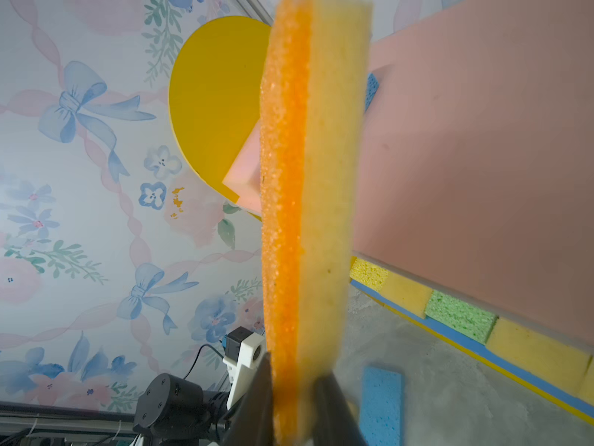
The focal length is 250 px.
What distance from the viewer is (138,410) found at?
1.065 ft

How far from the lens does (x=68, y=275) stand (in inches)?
20.62

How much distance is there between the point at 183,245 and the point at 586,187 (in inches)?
26.52

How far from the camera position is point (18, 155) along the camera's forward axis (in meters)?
0.440

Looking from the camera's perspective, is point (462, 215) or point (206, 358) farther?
point (206, 358)

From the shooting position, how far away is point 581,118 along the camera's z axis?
4.03 inches

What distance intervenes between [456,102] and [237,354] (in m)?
0.331

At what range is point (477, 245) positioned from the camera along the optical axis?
0.349ft

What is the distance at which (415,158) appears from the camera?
151 millimetres

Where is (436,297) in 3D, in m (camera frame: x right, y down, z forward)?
(0.186, 0.093, 0.335)

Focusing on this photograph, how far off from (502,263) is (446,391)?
1.410 feet

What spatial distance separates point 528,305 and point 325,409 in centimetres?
7.9

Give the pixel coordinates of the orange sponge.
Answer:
(303, 193)

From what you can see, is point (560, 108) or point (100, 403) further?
point (100, 403)

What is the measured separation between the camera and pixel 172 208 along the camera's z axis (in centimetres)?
59.8

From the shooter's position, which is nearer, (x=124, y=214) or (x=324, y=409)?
(x=324, y=409)

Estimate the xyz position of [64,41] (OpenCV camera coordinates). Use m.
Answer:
(-0.418, -0.307, 0.442)

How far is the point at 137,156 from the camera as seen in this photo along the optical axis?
537 millimetres
